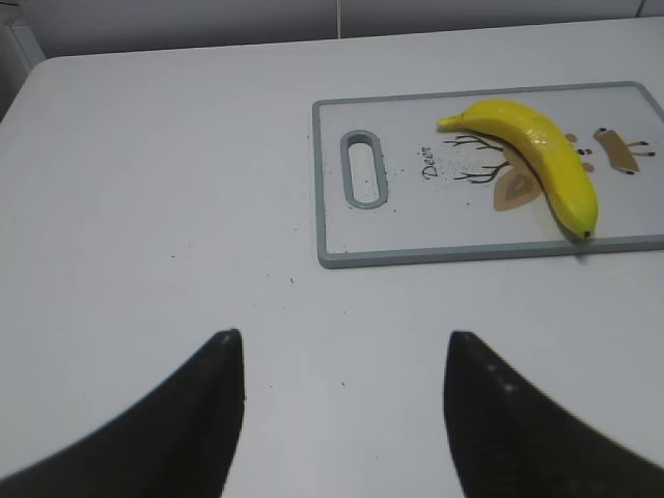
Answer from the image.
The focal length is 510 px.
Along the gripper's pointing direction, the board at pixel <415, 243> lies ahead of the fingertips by 29.5 centimetres.
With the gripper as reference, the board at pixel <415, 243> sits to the right.
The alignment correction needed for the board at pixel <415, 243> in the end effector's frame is 6.3 centimetres right and 8.4 centimetres down.
